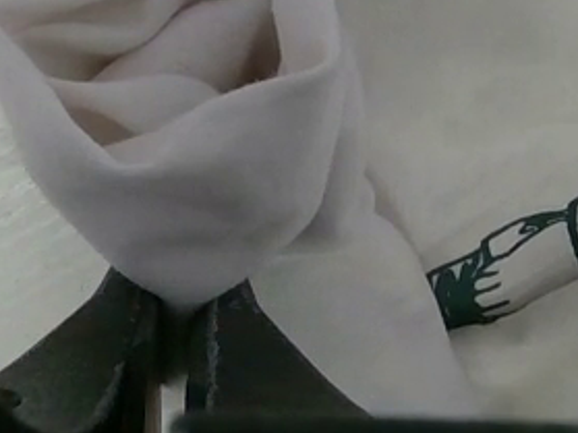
Between the point at (272,7) and the point at (386,388), what's the distance (mm)? Roughly is fine.
Answer:
89 millimetres
The point at (386,388) and the point at (181,175): which one is nearer to the camera?
Answer:
The point at (181,175)
What's the distance from my viewpoint to the point at (230,150) (mm)? Roughly is fine.
Answer:
115 millimetres
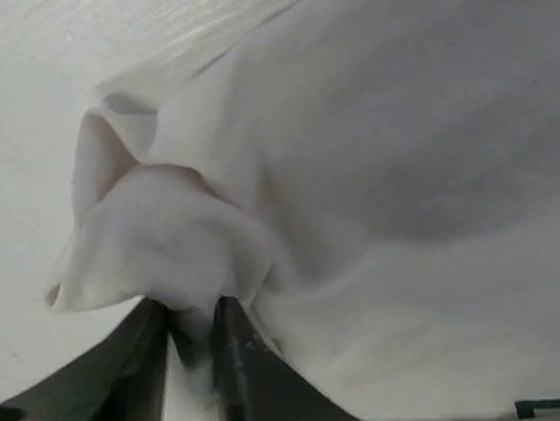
Between the point at (221,182) and the point at (296,301), what's the distance (mm)? Roughly is fine.
Answer:
44 millimetres
The point at (25,380) and the point at (296,301): which one is nearer to the camera?
Answer:
The point at (296,301)
What's the distance from my viewpoint to the point at (72,40) (mm)? Roughly is fine.
Answer:
136 millimetres
